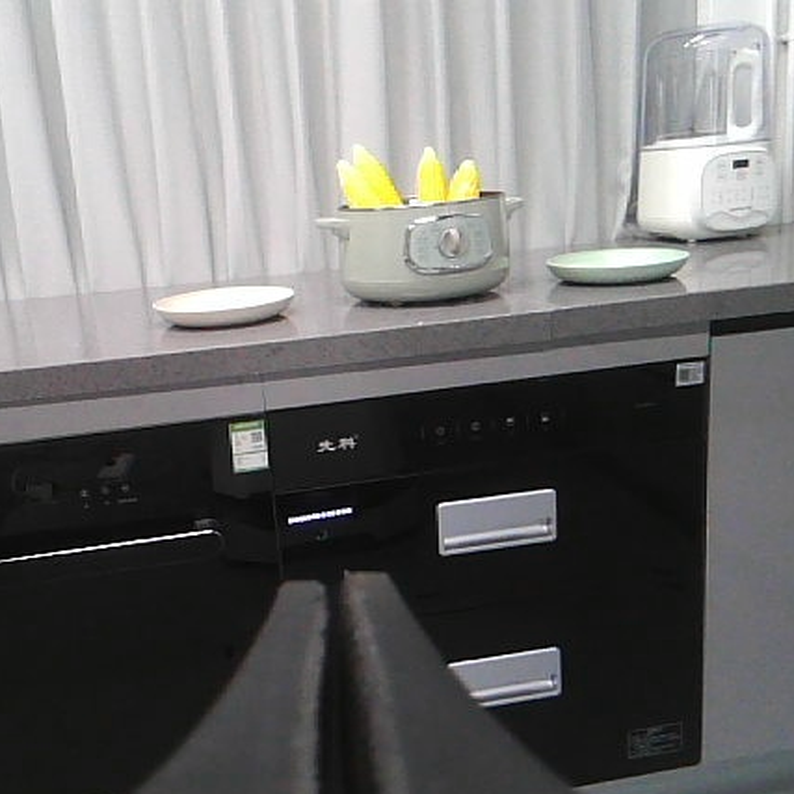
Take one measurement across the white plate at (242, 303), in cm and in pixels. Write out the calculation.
True span ≈ 17.1 cm
Opposite edges: (161, 312), (290, 299)
Apparent span = √((290 - 161)² + (312 - 299)²) = 130 px
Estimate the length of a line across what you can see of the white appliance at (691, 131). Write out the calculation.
True span ≈ 21.9 cm
Opposite edges: (640, 131), (768, 131)
Apparent span = 768 - 640 = 128 px
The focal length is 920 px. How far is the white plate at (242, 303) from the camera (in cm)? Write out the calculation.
Distance from the camera = focal length × true span / apparent span = 920 × 17.1 / 130 = 121.0 cm
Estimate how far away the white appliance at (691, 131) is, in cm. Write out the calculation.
Distance from the camera = focal length × true span / apparent span = 920 × 21.9 / 128 = 157.4 cm
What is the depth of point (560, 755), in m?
1.339
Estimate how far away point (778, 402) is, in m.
1.234
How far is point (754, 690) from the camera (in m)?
1.356
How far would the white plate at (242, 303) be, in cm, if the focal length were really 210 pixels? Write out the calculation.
Distance from the camera = focal length × true span / apparent span = 210 × 17.1 / 130 = 27.6 cm
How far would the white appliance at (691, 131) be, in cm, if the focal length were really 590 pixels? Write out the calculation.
Distance from the camera = focal length × true span / apparent span = 590 × 21.9 / 128 = 100.9 cm
